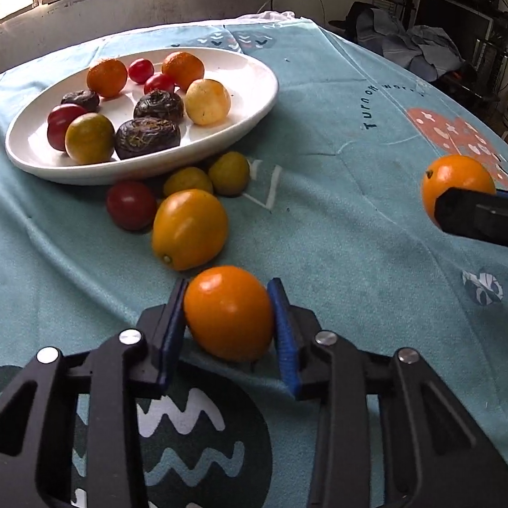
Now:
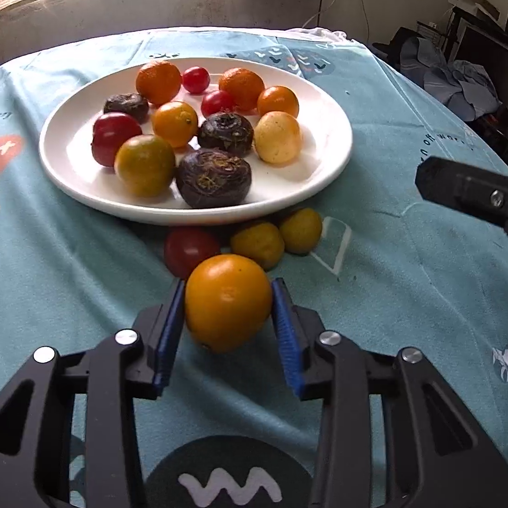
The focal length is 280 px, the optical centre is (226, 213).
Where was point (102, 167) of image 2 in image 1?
[59, 152]
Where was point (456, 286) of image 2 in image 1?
[406, 212]
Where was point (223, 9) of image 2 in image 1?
[176, 9]
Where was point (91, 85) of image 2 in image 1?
[49, 90]
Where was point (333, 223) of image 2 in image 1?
[262, 164]
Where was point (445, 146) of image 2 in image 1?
[390, 94]
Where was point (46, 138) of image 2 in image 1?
[11, 137]
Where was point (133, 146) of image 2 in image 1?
[76, 123]
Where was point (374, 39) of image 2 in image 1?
[330, 17]
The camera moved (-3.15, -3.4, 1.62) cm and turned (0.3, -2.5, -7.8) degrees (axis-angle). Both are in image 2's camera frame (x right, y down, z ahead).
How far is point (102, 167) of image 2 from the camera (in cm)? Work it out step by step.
In image 1: (59, 152)
Lens distortion: too large to triangulate
Estimated depth ≈ 19.2 cm
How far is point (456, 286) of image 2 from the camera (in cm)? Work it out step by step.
In image 1: (406, 212)
Lens distortion: too large to triangulate
Estimated depth ≈ 14.2 cm
